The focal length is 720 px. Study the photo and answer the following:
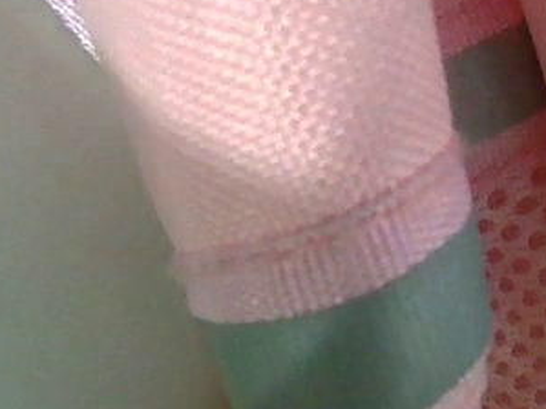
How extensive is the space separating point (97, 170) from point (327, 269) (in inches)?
1.83

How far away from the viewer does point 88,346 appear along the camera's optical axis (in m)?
0.086

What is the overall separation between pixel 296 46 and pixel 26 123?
0.047 m

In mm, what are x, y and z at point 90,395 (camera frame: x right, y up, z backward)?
(-20, -22, -85)

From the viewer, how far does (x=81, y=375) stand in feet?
0.280

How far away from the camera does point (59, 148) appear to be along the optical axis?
0.087m

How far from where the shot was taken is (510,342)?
2.74 inches

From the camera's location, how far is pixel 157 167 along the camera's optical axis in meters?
0.054

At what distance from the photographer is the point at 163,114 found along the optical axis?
0.170 feet

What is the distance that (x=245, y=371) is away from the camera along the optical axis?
5.5 cm

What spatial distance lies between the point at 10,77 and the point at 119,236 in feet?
0.070

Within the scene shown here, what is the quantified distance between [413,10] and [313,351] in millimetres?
26

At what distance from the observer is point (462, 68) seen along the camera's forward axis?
2.53 inches

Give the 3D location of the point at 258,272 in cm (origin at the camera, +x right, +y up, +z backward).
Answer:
(-0.1, -0.5, -5.2)

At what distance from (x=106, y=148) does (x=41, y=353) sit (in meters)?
0.025

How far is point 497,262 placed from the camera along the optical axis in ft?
0.223

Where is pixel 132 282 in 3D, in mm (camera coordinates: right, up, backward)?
(-17, -9, -90)

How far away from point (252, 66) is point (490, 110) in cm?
2.7
